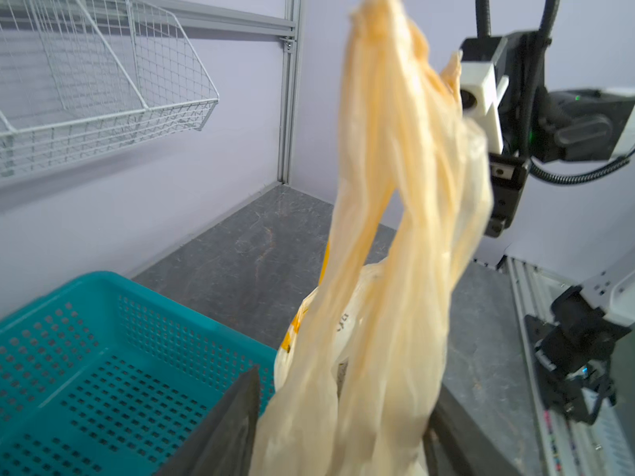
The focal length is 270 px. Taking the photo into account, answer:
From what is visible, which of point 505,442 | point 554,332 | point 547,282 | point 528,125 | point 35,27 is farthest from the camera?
point 547,282

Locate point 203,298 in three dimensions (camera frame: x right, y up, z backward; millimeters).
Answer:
(-206, -101, -500)

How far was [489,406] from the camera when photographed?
411mm

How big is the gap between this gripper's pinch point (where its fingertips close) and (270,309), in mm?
421

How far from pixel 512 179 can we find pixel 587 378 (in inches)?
19.47

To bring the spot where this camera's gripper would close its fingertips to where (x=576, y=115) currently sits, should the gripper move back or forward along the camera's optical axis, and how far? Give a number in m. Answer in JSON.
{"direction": "forward", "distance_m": 0.150}

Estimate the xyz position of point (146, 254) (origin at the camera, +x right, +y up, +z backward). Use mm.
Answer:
(-343, -29, -559)

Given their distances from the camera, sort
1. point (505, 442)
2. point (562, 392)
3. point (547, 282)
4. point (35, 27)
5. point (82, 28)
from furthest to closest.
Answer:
point (547, 282) → point (562, 392) → point (505, 442) → point (82, 28) → point (35, 27)

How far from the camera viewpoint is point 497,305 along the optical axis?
0.583 meters

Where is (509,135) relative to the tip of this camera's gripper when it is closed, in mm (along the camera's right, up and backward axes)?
(192, 148, -167)

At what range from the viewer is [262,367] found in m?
0.323

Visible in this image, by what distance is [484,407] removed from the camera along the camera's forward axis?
0.410 metres

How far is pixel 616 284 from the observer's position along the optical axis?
1.198 feet

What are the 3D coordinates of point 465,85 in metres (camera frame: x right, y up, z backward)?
(0.101, 0.097, -0.176)

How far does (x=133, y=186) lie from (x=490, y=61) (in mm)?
547

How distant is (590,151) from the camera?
0.248 metres

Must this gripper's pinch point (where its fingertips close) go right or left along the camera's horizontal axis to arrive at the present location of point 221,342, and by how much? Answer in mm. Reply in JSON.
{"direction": "left", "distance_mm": 120}

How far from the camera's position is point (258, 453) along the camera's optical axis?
0.078 m

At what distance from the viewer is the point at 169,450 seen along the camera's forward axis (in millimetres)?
327

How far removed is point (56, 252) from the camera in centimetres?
42.2

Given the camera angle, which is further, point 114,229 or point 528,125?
point 114,229

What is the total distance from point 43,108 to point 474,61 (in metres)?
0.485

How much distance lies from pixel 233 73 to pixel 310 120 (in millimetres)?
263

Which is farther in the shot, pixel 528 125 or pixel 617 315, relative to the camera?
pixel 617 315

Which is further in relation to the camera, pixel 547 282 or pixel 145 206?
pixel 547 282

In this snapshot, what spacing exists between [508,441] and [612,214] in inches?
22.55

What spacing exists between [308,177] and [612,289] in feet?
2.448
